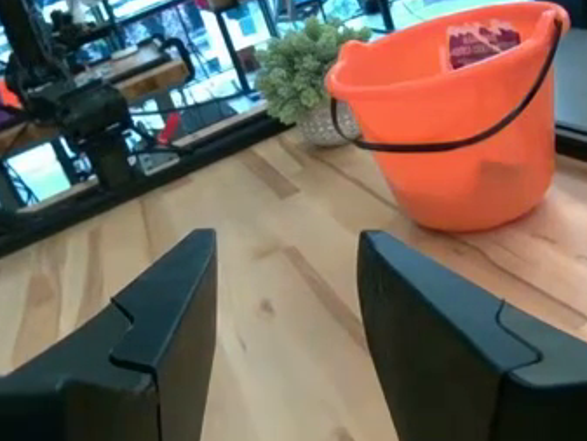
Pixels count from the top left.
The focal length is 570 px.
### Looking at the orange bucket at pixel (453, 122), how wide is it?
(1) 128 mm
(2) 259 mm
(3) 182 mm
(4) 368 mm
1

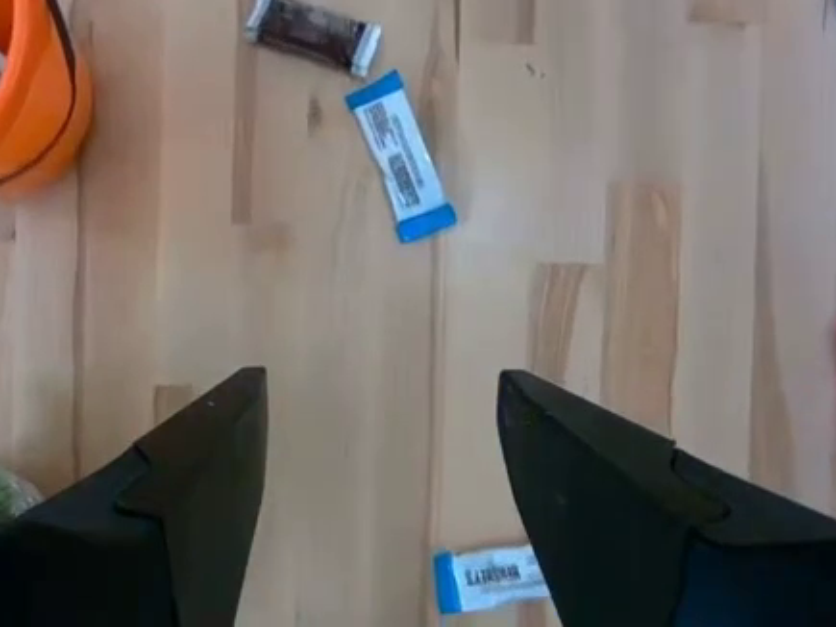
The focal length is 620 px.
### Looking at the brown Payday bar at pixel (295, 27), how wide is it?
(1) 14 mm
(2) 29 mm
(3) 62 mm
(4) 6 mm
2

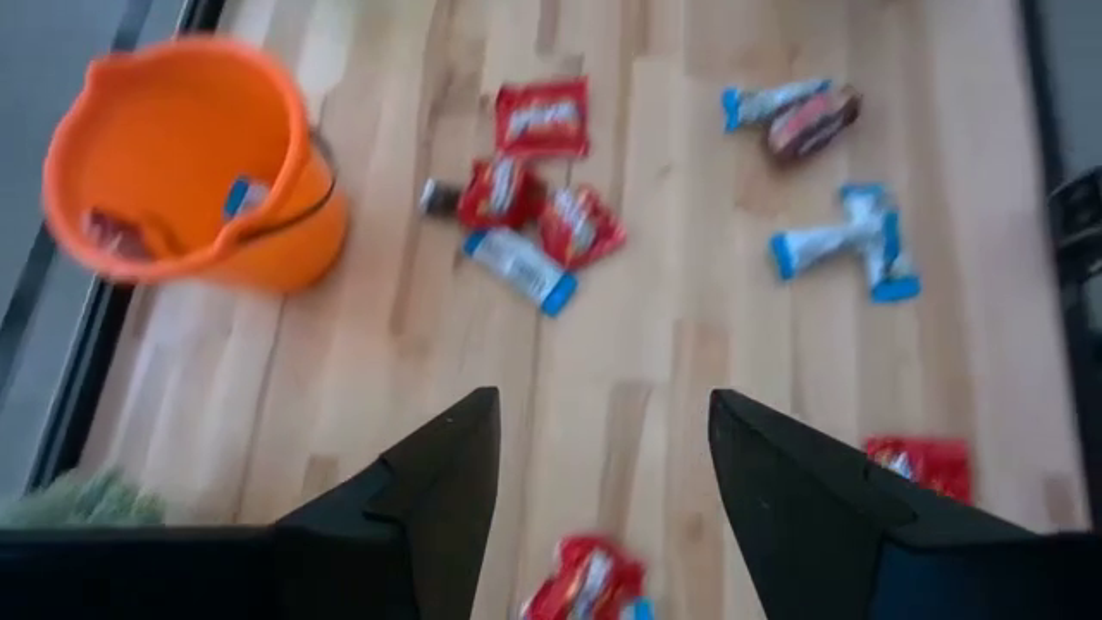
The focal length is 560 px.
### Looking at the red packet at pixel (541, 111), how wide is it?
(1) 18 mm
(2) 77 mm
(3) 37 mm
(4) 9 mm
2

